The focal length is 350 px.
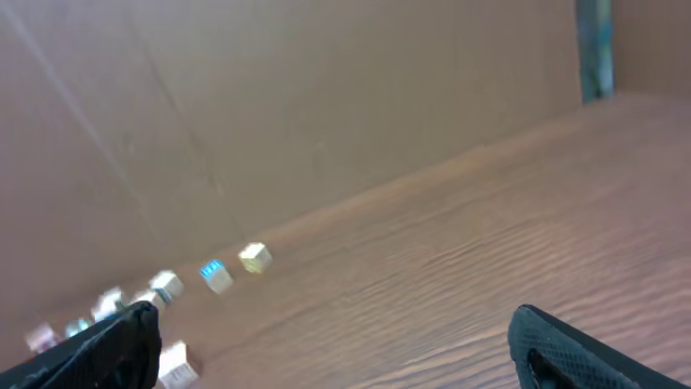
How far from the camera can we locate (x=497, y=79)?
1.932 ft

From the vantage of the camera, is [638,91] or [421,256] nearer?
[421,256]

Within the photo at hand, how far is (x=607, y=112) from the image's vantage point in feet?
1.853

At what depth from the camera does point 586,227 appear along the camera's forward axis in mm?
360

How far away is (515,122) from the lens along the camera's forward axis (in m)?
0.623

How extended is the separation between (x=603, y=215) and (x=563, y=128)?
10.37 inches

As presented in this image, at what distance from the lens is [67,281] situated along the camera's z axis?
0.657 metres

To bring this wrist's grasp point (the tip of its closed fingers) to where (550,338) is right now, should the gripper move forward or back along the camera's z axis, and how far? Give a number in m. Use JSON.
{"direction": "back", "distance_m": 0.017}

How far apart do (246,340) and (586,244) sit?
1.216 feet

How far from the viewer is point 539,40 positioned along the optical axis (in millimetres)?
571

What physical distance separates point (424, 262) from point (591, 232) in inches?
6.67

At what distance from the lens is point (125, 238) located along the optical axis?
0.633m

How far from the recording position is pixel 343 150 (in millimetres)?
610

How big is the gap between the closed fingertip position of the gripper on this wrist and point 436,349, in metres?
0.240

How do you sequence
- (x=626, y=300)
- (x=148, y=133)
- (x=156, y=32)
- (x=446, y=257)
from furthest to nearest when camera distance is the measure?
(x=148, y=133), (x=156, y=32), (x=446, y=257), (x=626, y=300)

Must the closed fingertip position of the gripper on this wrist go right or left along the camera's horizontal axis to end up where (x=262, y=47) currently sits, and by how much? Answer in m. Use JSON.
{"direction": "left", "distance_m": 0.121}

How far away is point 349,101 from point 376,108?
4.7 cm

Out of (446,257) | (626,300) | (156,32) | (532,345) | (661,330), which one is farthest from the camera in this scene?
(156,32)

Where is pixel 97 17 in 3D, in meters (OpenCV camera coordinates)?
(-0.352, -0.252, 0.498)

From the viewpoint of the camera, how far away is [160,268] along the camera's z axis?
0.663 metres

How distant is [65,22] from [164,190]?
10.95 inches

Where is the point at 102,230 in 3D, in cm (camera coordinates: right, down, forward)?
(-43.1, 6.7, 62.3)

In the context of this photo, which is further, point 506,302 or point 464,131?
point 464,131

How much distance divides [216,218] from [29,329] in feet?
1.316

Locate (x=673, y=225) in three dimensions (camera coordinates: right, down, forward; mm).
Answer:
(308, 30, 323)

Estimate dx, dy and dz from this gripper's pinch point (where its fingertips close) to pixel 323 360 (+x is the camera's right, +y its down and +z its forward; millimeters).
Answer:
(-18, 124, 238)

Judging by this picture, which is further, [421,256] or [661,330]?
[421,256]
